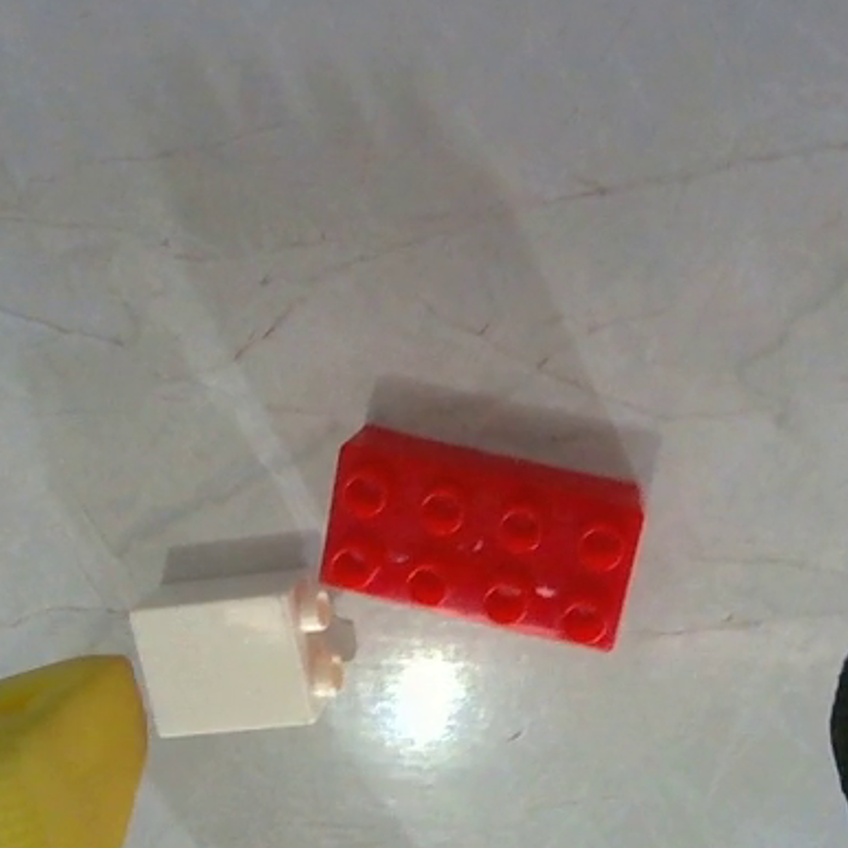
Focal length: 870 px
Can you estimate how wide the red lego actually is? Answer in cm.
3.4
how long the red lego is? Answer in cm.
6.2
distance camera the red lego
Answer in cm.
17.4
